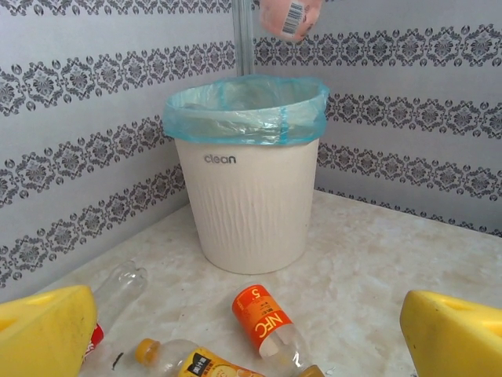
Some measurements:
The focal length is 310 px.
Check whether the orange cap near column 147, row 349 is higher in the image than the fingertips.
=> no
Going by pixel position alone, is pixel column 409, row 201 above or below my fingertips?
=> above
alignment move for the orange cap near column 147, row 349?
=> 5.0 in left; 11.0 in down
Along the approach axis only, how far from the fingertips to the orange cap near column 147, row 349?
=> 7.5 in
